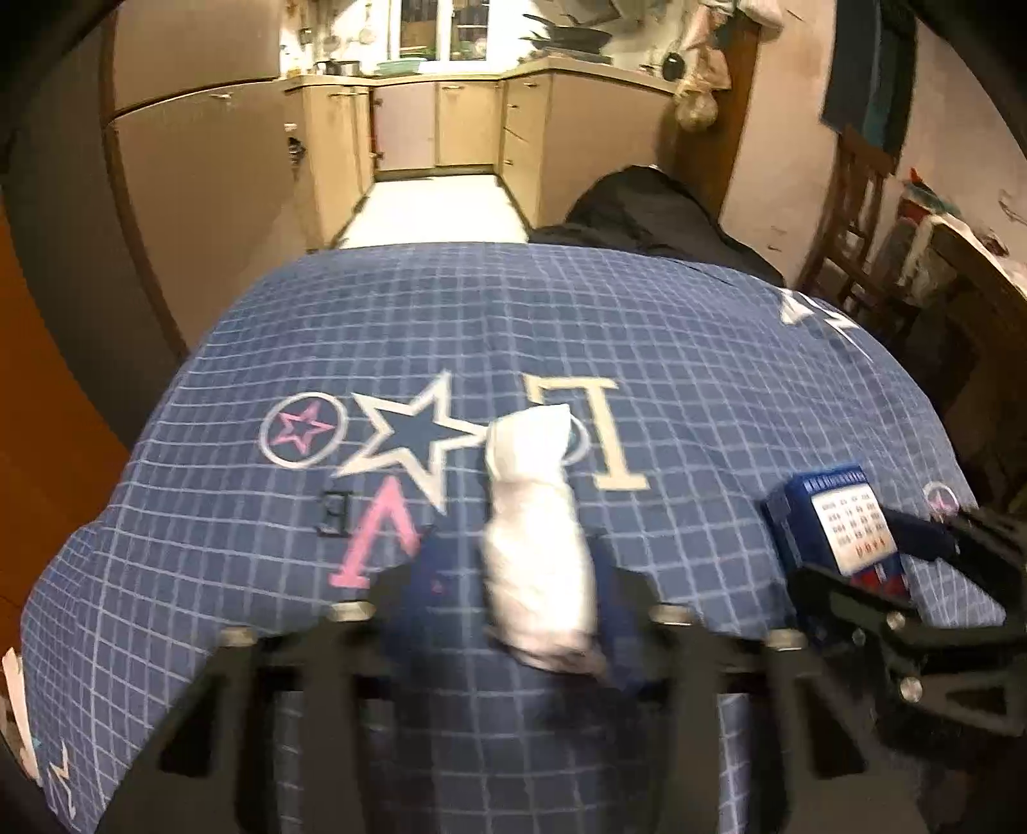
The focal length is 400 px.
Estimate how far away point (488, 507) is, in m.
0.116
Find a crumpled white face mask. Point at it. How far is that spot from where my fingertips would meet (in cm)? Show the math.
Where the fingertips would meet: pixel (511, 539), depth ≈ 13.1 cm
Crumpled white face mask: pixel (533, 514), depth ≈ 10.4 cm
Forward = object depth − fingertip depth = 10.4 − 13.1 = -2.7 cm
Right of the fingertips ≈ 0.6 cm
Down from the fingertips ≈ -1.4 cm
Total distance = √(forward² + right² + down²) = √((-2.7)² + 0.6² + (-1.4)²) = 3.1 cm
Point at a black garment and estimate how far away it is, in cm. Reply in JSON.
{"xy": [655, 212], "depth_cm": 90.2}
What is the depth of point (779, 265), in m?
1.142
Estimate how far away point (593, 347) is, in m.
0.169
